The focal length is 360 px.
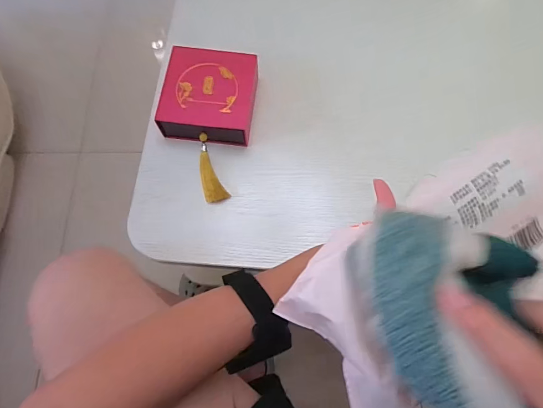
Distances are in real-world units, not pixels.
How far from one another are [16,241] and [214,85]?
0.654 m

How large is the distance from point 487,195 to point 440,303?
0.118m

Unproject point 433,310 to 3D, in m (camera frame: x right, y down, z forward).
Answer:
(0.082, 0.053, 0.178)

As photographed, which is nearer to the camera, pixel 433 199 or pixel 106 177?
pixel 433 199

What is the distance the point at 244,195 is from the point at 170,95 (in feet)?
0.518

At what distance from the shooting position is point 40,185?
87.2cm

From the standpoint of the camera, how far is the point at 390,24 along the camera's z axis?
1103 mm

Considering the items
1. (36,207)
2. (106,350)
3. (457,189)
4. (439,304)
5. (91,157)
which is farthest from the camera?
(91,157)

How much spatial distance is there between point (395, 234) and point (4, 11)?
1991mm

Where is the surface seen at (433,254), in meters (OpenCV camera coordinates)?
(0.087, 0.027, 0.189)

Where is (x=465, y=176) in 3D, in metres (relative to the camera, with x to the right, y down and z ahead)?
(0.140, -0.020, 0.253)

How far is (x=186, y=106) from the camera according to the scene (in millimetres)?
454

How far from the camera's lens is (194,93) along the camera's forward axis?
1.506ft

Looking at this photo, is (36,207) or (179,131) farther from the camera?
(36,207)

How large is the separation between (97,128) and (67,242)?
373mm

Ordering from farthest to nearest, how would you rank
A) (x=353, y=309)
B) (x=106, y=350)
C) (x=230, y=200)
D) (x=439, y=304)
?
(x=230, y=200)
(x=106, y=350)
(x=353, y=309)
(x=439, y=304)

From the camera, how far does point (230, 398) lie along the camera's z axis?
360 millimetres

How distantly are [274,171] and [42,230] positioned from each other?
67.3 centimetres

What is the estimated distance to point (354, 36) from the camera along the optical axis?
115.0cm

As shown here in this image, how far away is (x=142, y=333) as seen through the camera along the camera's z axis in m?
0.286

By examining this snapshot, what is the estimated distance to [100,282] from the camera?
0.335 meters

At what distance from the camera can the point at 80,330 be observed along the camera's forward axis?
30.7 cm
